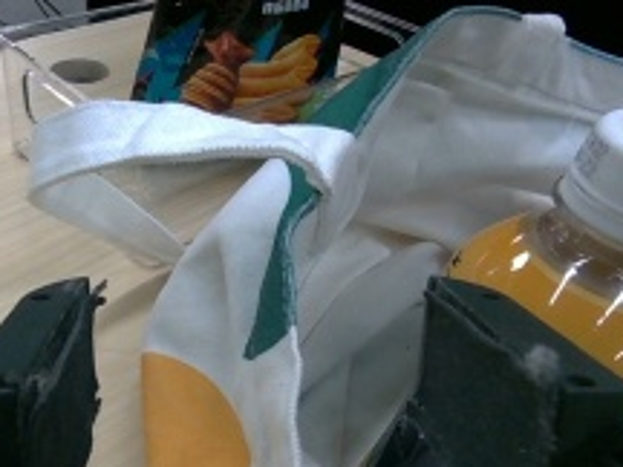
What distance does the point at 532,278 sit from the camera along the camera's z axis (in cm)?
14.7

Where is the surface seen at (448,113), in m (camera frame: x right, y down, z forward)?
(0.061, -0.054, 0.305)

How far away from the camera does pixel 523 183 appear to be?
0.331 metres

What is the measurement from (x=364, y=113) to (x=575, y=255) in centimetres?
8.2

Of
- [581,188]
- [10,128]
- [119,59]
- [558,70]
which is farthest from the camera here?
[119,59]

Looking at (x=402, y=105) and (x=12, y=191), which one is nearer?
(x=402, y=105)

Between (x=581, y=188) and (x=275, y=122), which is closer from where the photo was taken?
(x=581, y=188)

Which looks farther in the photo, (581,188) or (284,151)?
(284,151)

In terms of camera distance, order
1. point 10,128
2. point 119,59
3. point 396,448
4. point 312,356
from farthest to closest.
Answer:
point 119,59 > point 10,128 > point 312,356 > point 396,448

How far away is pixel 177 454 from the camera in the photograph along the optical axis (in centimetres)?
18.6

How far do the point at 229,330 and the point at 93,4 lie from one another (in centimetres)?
154.4

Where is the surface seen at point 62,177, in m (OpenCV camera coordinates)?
(-0.072, -0.016, 0.174)

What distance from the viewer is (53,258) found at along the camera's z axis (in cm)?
31.8

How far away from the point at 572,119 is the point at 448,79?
0.256 ft

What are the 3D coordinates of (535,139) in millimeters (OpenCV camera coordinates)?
(105, -44, 327)

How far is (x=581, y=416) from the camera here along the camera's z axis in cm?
6.9

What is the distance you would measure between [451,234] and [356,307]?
0.076m

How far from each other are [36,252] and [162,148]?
0.622 ft

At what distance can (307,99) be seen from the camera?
0.402m

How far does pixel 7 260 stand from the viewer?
12.12 inches

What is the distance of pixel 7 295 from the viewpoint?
28.8 centimetres

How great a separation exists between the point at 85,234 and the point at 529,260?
25.7 cm

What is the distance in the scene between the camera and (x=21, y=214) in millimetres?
341
